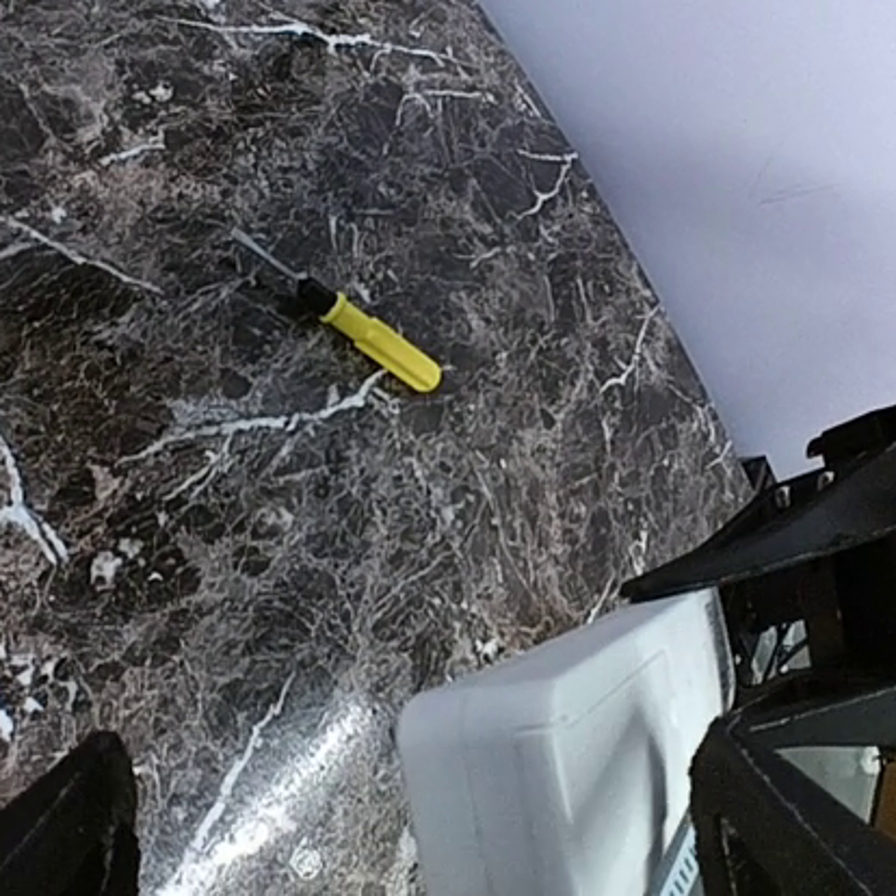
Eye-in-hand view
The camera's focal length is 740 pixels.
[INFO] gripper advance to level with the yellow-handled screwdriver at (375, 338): 31.8 cm
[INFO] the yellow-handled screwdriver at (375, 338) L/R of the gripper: left
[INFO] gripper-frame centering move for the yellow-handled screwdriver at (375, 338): left: 1.7 cm, then down: 5.7 cm
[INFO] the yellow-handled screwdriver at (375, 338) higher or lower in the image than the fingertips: higher
